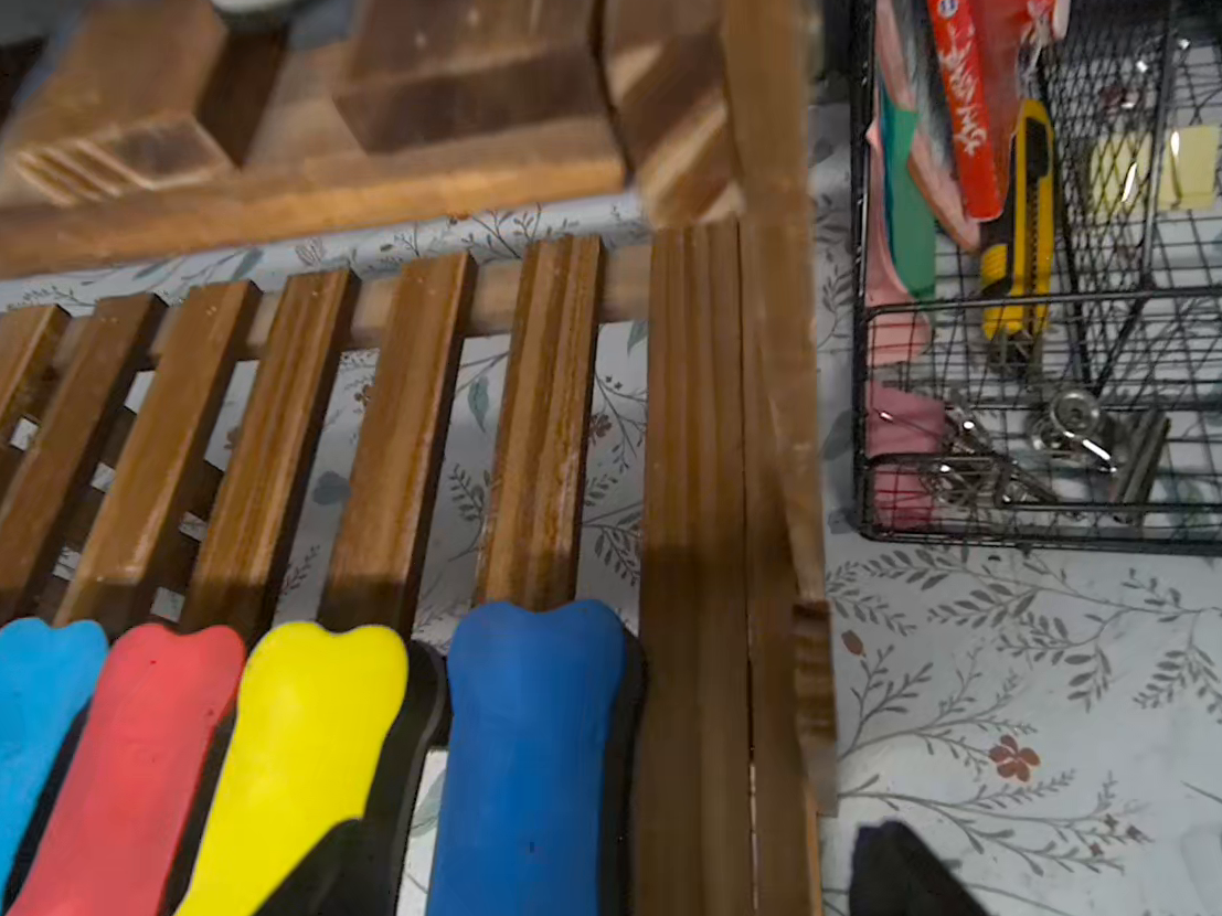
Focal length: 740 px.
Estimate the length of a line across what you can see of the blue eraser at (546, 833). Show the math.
True size ≈ 3.6 cm
Edges: (437, 831), (626, 836)
Size in pixels = √((626 - 437)² + (836 - 831)²) = 189 px
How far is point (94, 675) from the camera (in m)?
0.176
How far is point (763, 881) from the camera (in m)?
0.141
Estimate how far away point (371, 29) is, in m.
0.072
